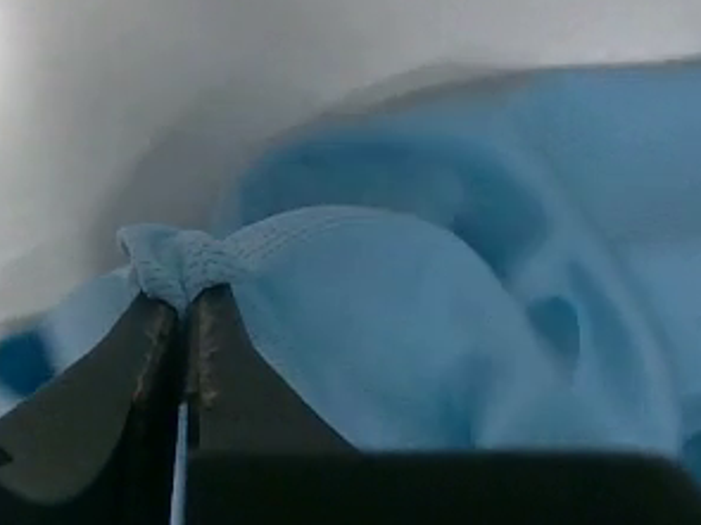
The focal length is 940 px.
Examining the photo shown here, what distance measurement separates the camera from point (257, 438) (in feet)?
0.269

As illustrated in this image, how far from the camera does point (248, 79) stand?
0.718ft

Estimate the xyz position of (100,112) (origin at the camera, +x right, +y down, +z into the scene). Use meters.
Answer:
(-0.058, -0.035, 0.212)

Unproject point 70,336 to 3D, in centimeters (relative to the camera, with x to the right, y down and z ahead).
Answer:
(-6.9, 1.8, 22.6)

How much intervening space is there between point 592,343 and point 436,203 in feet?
0.181

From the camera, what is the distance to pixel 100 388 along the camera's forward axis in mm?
92

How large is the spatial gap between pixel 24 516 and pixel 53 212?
0.609 feet

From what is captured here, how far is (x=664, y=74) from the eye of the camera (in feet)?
0.795

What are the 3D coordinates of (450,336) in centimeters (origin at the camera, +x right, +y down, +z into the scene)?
(2.4, 1.7, 23.5)

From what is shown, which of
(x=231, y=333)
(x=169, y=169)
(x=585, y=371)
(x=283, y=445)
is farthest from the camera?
(x=585, y=371)

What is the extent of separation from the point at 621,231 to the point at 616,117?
1.14 inches

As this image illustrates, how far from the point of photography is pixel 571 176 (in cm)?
24.2

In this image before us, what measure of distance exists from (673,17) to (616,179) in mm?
43

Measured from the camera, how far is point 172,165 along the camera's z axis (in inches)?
8.72

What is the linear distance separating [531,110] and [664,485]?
0.207 metres

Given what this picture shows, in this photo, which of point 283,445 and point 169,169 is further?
point 169,169

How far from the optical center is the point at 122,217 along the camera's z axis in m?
0.224

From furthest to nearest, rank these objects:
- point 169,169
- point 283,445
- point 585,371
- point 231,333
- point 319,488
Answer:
point 585,371
point 169,169
point 231,333
point 283,445
point 319,488

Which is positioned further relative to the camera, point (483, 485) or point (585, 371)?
point (585, 371)

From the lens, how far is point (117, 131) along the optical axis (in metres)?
0.215

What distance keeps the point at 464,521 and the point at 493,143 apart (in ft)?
0.664

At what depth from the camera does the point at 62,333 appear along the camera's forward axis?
0.228m
